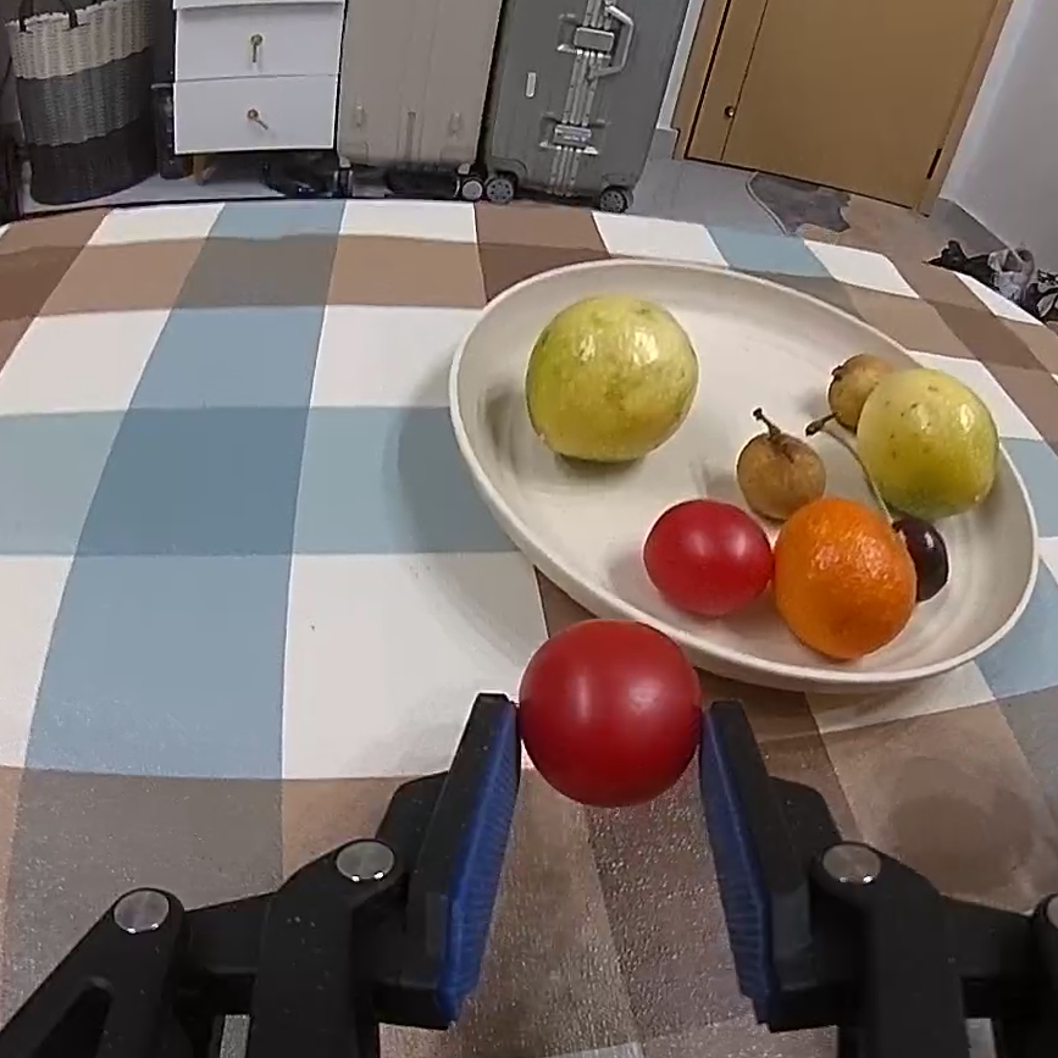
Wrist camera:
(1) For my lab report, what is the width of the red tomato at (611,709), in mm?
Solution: 29 millimeters
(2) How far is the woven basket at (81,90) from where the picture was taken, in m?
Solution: 1.028 meters
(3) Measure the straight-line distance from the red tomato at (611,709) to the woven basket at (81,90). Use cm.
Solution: 164.9 centimeters
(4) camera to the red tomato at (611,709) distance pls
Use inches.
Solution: 4.4 inches
